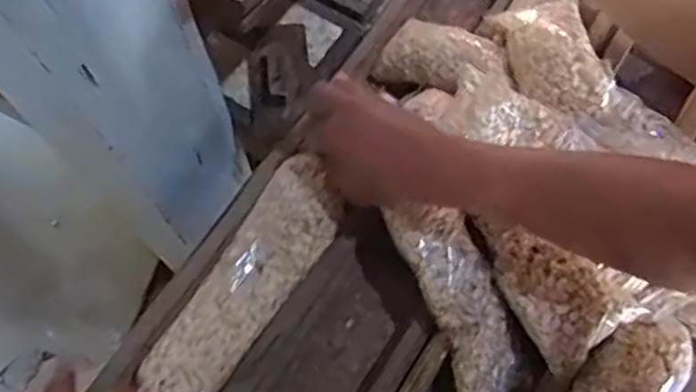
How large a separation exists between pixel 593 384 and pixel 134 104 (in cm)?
48.7

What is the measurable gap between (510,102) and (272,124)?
35.2cm

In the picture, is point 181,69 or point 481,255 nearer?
point 481,255

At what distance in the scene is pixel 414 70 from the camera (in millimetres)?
688

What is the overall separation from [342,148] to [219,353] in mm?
213

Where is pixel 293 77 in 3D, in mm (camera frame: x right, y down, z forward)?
(-66, -145, 824)

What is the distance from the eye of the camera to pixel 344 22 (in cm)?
92.3

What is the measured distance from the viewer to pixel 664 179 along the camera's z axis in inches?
18.01

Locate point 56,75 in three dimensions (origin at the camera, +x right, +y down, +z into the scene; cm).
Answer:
(-22.2, -9.3, 52.3)

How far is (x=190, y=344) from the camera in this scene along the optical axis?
605 mm

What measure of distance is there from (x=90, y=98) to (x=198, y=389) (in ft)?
0.864

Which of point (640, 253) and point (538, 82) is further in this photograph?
point (538, 82)

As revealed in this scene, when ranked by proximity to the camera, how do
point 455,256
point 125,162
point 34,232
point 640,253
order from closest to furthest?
point 640,253
point 455,256
point 125,162
point 34,232

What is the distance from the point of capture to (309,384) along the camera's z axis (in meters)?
0.628

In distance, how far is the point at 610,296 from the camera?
553 millimetres

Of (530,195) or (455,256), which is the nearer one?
(530,195)

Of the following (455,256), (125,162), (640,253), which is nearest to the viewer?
(640,253)

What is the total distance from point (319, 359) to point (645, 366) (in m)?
0.286

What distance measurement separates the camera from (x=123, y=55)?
60.1 cm

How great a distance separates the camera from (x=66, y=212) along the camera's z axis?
156.8cm

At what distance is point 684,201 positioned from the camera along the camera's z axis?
0.447m

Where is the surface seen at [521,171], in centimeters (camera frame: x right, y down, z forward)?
(13.0, -1.9, 49.8)

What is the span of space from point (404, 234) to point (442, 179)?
0.086m
